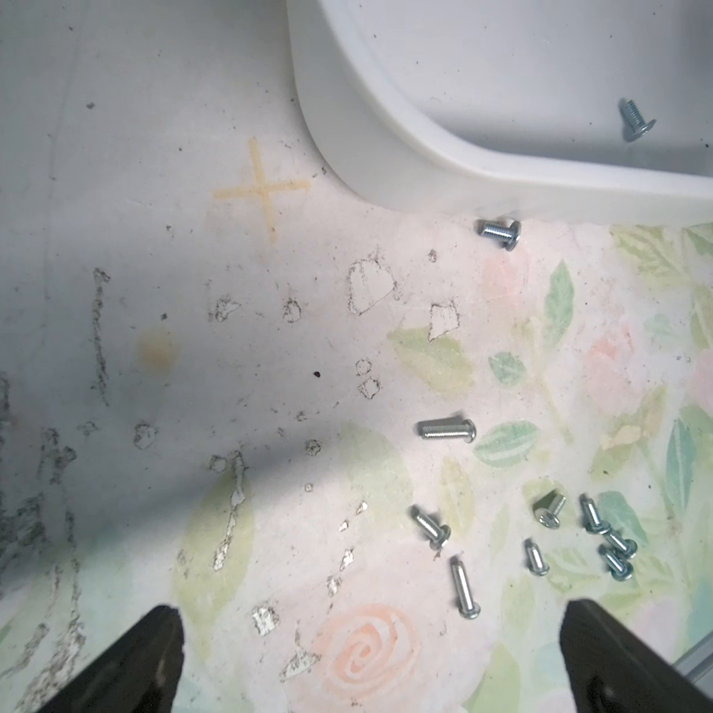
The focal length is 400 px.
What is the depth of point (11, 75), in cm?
11.5
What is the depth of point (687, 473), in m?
0.235
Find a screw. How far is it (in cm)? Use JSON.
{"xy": [467, 607], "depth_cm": 18.2}
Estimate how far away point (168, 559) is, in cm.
14.0
